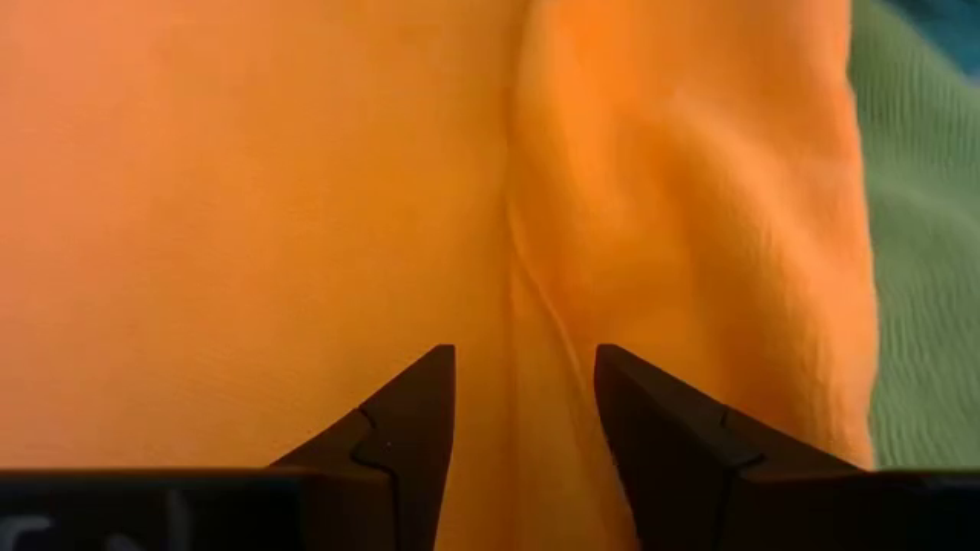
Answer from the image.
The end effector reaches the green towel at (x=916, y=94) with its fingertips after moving 12.7 centimeters right, 5.5 centimeters up and 7.3 centimeters forward.
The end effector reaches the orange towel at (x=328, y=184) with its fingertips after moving 5.3 centimeters left, 3.2 centimeters up and 3.8 centimeters forward.
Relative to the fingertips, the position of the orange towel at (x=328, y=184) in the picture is higher.
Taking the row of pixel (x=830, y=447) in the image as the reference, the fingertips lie above it.
